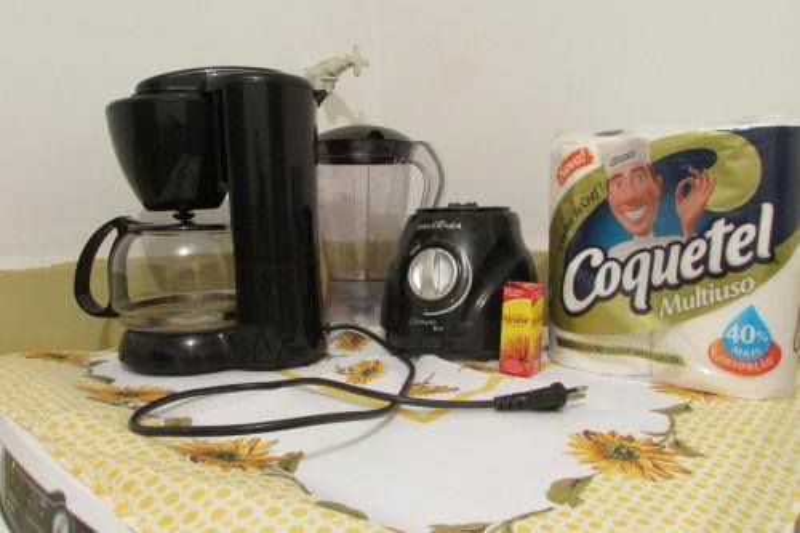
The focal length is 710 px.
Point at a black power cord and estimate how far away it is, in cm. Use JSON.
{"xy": [394, 400], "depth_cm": 58.9}
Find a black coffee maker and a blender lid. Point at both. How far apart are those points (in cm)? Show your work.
Black coffee maker: pixel (264, 199), depth ≈ 67.4 cm
Blender lid: pixel (364, 146), depth ≈ 84.9 cm
Difference in the image plane ≈ 11.6 cm
Depth difference = 84.9 - 67.4 = 17.5 cm
Straight-line distance = sqrt(difference in the image plane^2 + depth difference^2) = sqrt(11.6^2 + 17.5^2) = 21.0 cm
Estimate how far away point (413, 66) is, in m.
1.080
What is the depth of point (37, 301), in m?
0.775
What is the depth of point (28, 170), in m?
0.772
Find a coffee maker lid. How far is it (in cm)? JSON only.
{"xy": [207, 79], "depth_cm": 67.0}
